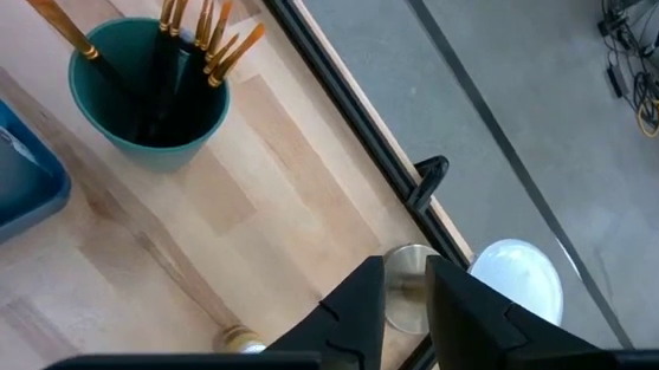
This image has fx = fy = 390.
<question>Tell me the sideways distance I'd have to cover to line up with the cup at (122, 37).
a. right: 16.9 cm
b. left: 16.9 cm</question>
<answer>b</answer>
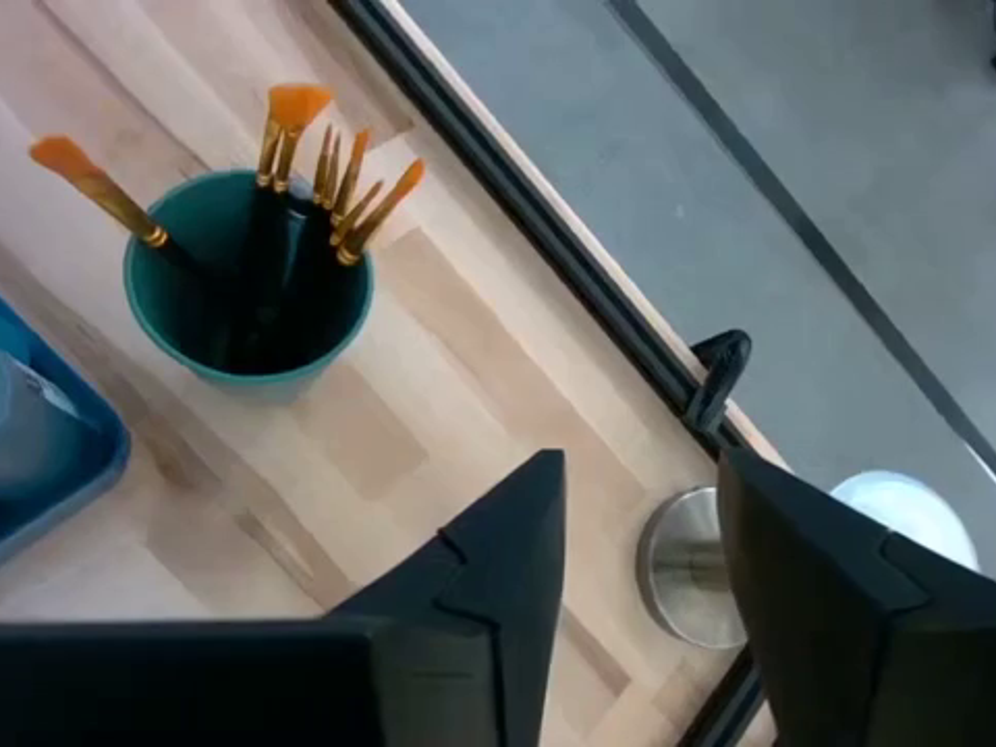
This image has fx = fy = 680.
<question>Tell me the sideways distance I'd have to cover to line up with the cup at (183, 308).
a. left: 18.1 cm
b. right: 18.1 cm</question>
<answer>a</answer>
